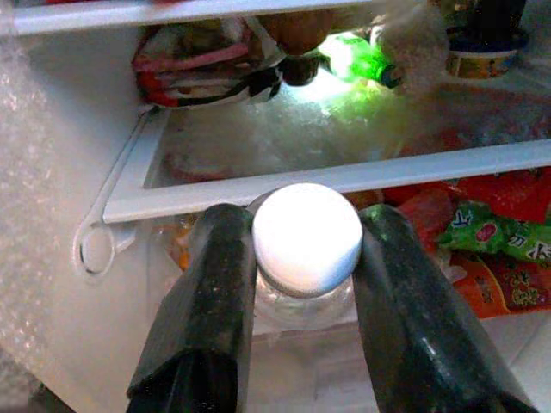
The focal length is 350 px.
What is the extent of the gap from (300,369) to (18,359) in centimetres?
40.7

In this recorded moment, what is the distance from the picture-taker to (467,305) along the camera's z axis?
6.6 centimetres

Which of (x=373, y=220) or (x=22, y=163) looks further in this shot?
(x=22, y=163)

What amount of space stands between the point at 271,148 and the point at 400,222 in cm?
40.4

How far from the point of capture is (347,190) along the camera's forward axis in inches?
12.89

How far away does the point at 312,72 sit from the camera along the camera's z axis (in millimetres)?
535

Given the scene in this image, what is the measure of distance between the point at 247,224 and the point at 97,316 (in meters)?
0.26

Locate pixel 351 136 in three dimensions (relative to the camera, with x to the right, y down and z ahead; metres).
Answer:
(0.101, -0.092, 0.483)

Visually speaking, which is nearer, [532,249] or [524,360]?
[532,249]

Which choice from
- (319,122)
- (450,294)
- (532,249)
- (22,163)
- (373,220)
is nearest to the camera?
(450,294)

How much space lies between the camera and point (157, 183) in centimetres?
36.4

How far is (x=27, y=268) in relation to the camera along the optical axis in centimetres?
21.3

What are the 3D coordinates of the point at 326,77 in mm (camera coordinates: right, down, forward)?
(78, -203, 560)

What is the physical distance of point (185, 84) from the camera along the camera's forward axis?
47.6 centimetres

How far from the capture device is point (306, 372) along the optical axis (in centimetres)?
55.1

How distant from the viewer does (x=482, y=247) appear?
417 millimetres

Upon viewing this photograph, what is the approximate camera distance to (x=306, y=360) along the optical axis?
1.738 feet

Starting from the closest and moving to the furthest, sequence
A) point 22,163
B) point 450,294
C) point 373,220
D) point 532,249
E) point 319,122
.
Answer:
point 450,294 < point 373,220 < point 22,163 < point 532,249 < point 319,122

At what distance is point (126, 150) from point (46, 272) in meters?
0.18

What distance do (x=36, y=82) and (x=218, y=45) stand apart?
297mm

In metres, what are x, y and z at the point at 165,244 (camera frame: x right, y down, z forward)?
(-0.136, 0.050, 0.421)

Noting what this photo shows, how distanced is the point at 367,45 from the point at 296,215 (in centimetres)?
49.5

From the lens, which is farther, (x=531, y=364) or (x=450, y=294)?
(x=531, y=364)
